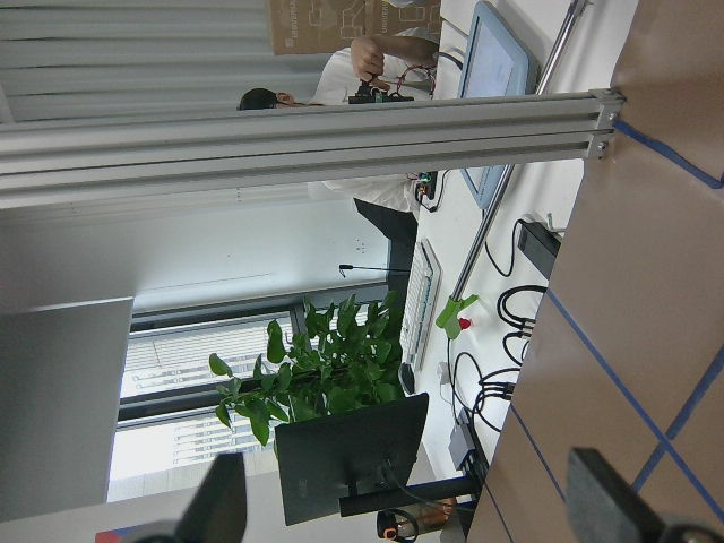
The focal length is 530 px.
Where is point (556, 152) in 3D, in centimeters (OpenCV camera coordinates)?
(19.2, -12.0, 52.7)

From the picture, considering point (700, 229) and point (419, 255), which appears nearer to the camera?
point (700, 229)

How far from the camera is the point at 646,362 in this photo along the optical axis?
533mm

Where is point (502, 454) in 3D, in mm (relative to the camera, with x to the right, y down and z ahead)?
(237, 314, 903)

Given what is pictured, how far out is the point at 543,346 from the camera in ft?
2.37

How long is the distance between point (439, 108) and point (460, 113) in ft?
0.07

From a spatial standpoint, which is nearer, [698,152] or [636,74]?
[698,152]

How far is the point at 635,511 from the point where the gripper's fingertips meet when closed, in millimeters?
68

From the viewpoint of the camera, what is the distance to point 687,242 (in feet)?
1.52

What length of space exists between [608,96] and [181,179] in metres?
0.41

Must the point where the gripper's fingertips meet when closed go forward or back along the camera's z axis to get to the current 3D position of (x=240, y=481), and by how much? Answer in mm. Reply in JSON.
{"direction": "back", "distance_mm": 22}

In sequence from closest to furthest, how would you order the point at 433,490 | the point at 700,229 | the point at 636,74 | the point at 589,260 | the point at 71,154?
the point at 71,154, the point at 700,229, the point at 636,74, the point at 589,260, the point at 433,490

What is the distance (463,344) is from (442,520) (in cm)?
46.7

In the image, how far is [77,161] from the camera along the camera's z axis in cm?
41.7

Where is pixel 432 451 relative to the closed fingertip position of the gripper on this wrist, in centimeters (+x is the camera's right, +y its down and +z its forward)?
(18.7, 46.9, 137.6)

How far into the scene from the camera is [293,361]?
126.25 inches

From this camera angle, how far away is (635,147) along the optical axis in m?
0.51

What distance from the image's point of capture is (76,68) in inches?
116.57

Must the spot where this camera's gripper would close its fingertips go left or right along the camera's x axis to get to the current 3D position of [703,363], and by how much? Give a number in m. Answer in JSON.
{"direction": "right", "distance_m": 0.288}

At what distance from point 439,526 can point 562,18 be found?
3.813ft

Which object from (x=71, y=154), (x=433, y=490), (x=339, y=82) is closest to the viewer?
(x=71, y=154)

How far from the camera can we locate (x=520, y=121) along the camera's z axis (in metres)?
0.50

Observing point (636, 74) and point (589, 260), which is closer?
point (636, 74)

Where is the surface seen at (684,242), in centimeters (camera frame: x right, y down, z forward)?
(28.4, -2.6, 46.6)

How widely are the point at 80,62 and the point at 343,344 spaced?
2186 mm

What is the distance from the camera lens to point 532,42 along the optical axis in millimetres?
792

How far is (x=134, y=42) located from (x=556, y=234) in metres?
2.96
